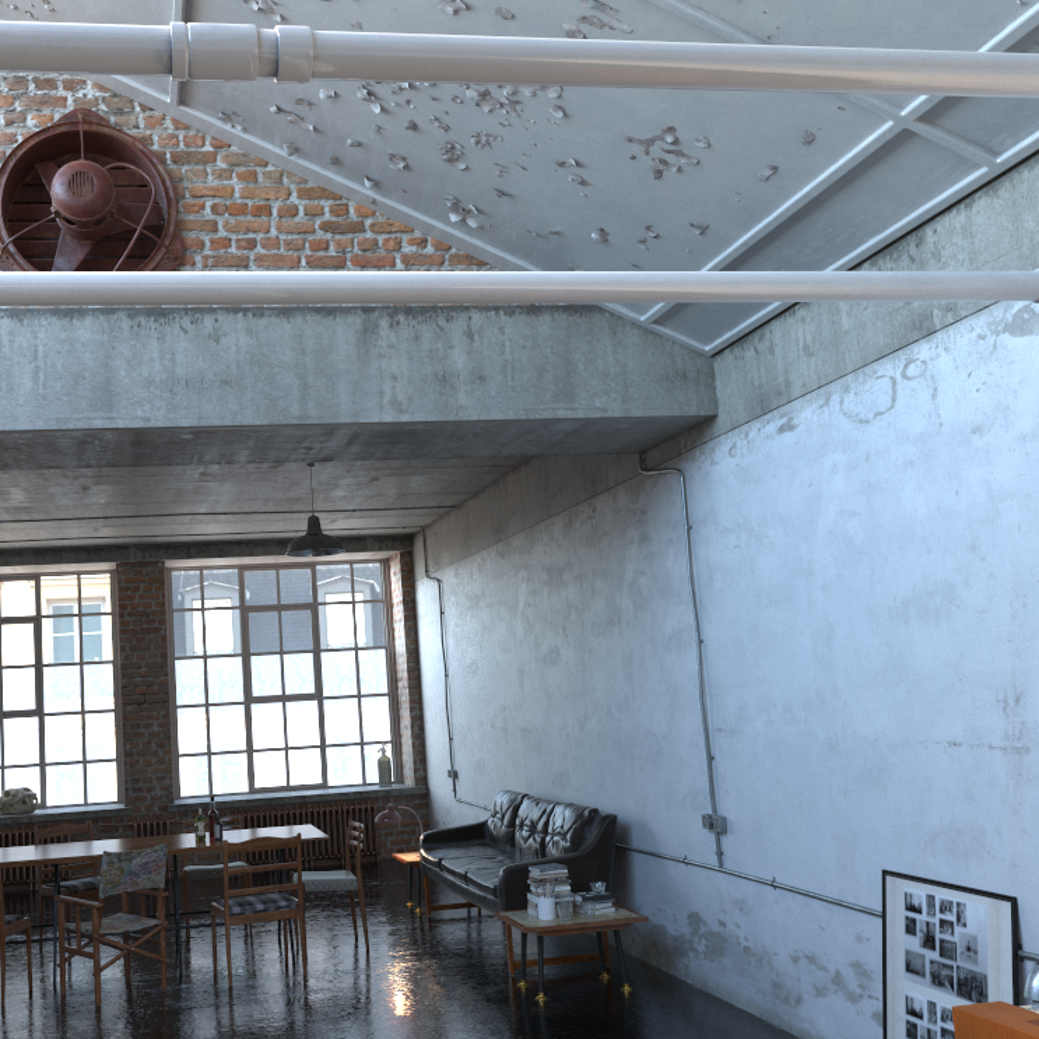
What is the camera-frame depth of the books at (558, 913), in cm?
808.0
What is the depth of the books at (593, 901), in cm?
809.6
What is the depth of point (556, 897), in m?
8.096
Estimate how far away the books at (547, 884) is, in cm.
811.7
